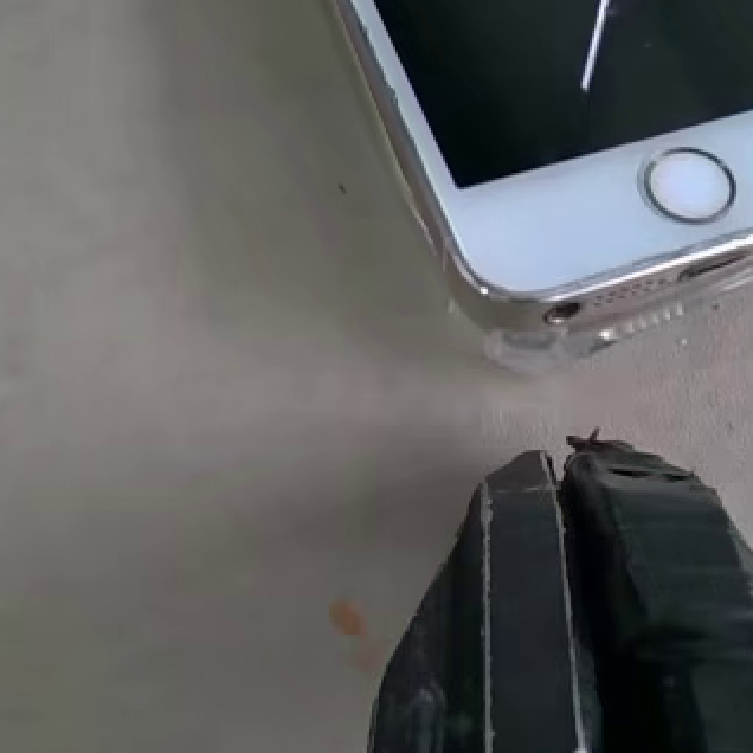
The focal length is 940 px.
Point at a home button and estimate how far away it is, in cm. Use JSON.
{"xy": [687, 183], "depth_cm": 10.8}
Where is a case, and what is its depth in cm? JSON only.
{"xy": [536, 330], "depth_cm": 10.7}
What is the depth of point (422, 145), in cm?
10.9
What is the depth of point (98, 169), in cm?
12.1
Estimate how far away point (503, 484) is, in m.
0.082
